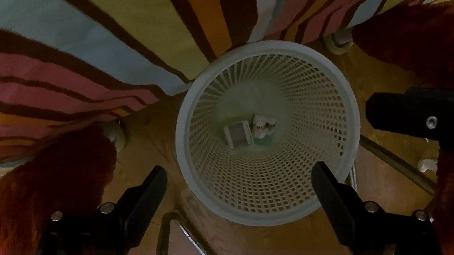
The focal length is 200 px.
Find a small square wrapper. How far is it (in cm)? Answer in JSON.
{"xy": [237, 133], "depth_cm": 41.8}
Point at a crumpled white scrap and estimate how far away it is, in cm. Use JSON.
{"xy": [265, 125], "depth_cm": 44.2}
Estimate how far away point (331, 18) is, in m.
0.20
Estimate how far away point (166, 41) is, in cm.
12.1
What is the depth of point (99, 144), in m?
0.27
